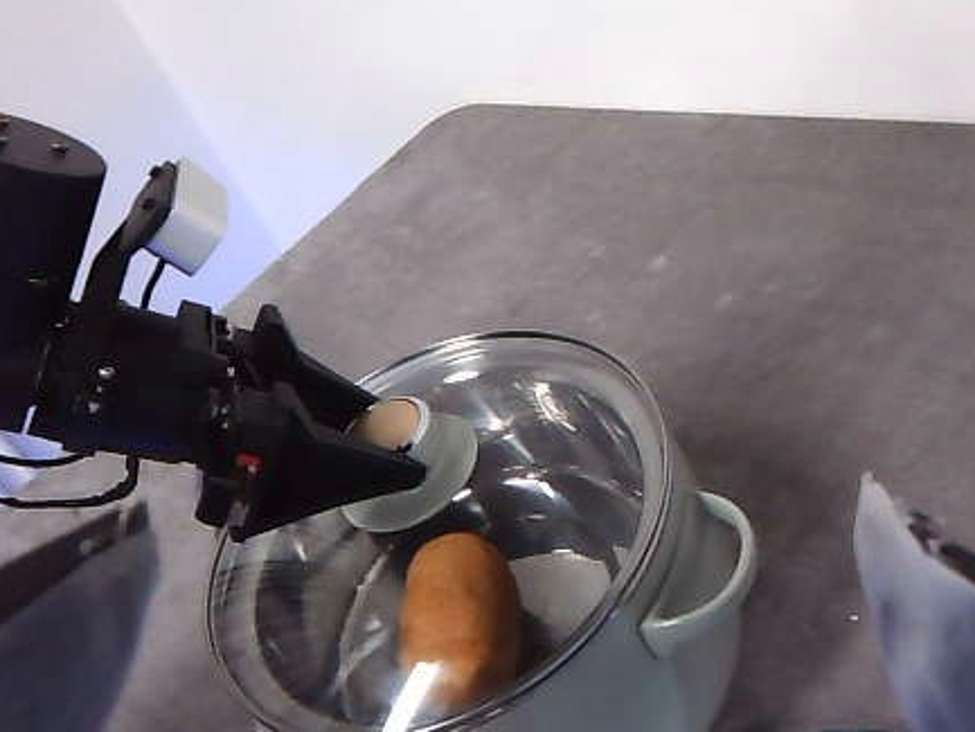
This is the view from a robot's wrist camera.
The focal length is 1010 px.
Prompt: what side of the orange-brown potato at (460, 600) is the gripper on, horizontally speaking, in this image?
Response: right

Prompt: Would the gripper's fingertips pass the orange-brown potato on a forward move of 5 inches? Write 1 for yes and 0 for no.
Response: 0

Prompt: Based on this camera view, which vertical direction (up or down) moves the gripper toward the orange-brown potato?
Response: down

